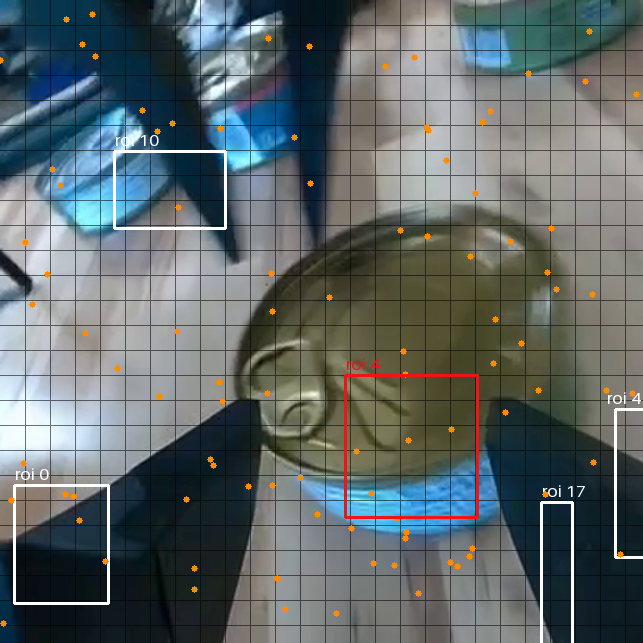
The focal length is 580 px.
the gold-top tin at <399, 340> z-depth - 14 cm
